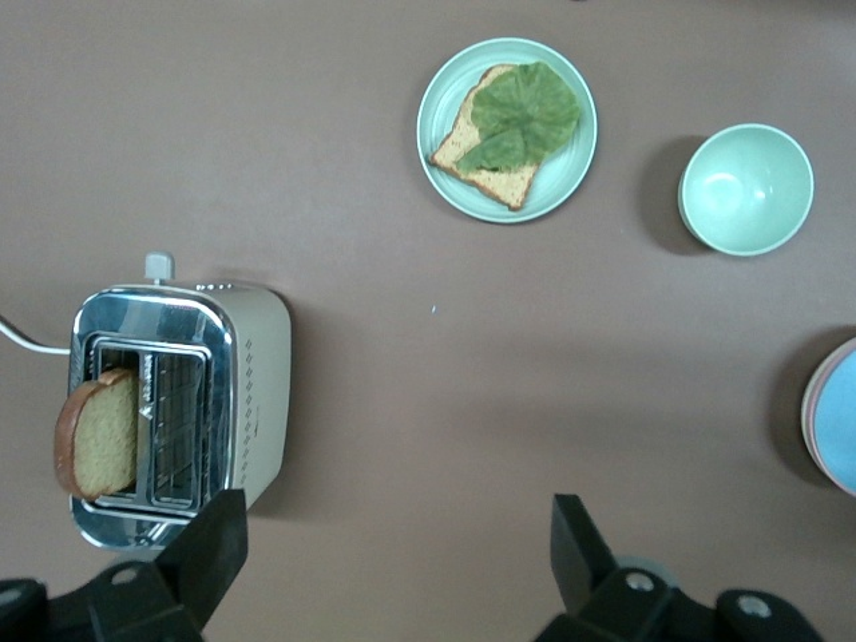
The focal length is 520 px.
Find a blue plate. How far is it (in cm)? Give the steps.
Location: (563, 170)
Edge pixels: (507, 38), (507, 222)
Size in the image = 222 − 38 = 184 px
Actual size ≈ 20.3 cm
Distance from the camera = focal length × actual size / size in the image = 520 × 20.3 / 184 = 57.4 cm
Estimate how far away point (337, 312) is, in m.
0.62
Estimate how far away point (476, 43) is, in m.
0.59
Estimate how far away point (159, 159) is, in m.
0.61
